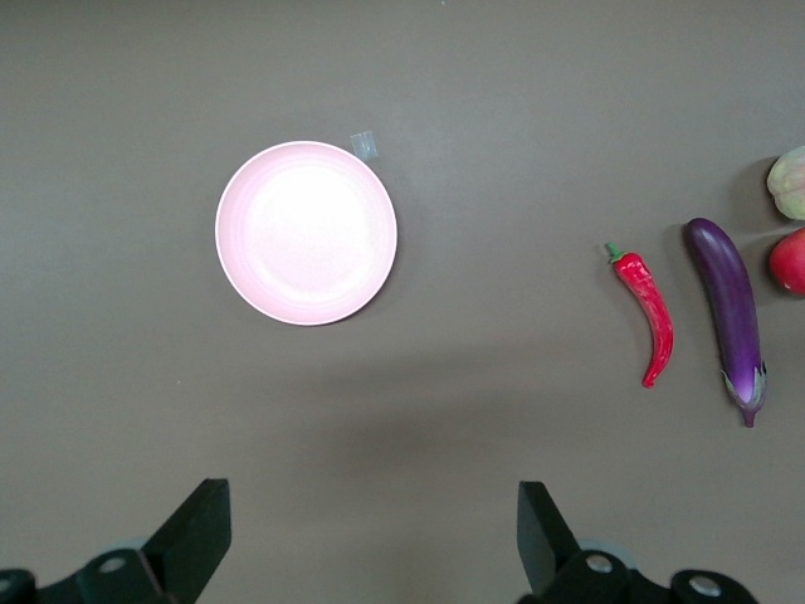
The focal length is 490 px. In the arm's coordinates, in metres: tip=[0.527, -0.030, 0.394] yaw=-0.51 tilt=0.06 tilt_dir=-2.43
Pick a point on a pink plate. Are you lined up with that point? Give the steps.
Pink plate: pixel (306, 225)
Going straight down, the gripper lands at: (405, 310)
Gap right in the picture ≈ -0.109 m
Gap up in the picture ≈ 0.097 m
Picture right, in the arm's axes = (cos(yaw), sin(yaw)) = (cos(-0.51), sin(-0.51)) = (0.873, -0.488)
Picture up, in the arm's axes = (-sin(yaw), cos(yaw)) = (0.488, 0.873)
Move = gap right * picture right + gap up * picture up = -0.109 * (0.873, -0.488) + 0.097 * (0.488, 0.873) = (-0.048, 0.138) m
New position = tip + move = (0.527, -0.030) + (-0.048, 0.138) = (0.479, 0.108) m
Distance to move = sqrt((-0.048)^2 + 0.138^2) = 0.146 m
Lined up (within 0.02 m)? 0.146 >= 0.02, so no
